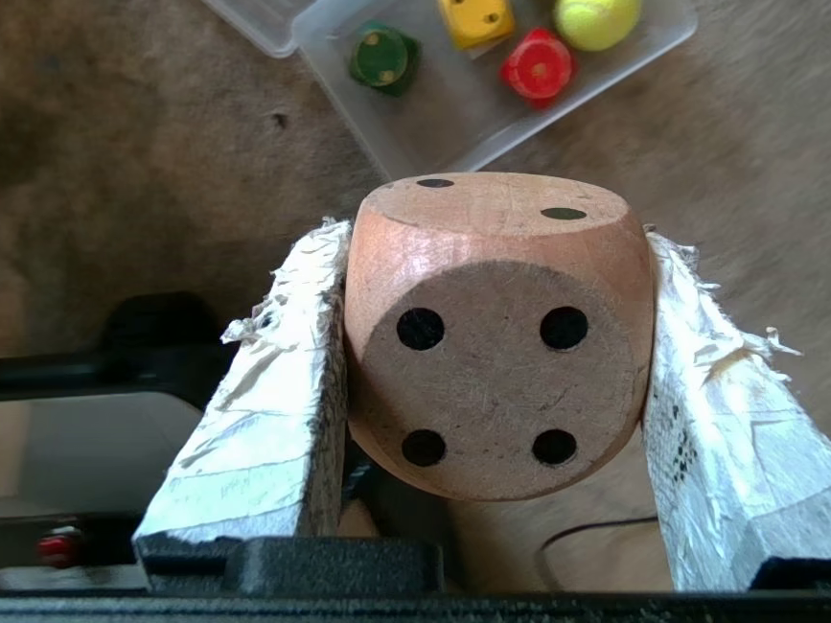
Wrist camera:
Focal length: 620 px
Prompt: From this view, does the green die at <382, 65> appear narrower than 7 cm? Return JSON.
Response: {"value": true}

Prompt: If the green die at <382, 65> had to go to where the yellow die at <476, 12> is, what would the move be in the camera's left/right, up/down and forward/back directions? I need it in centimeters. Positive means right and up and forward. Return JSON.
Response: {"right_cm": 7.7, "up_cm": 3.7, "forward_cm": -1.8}

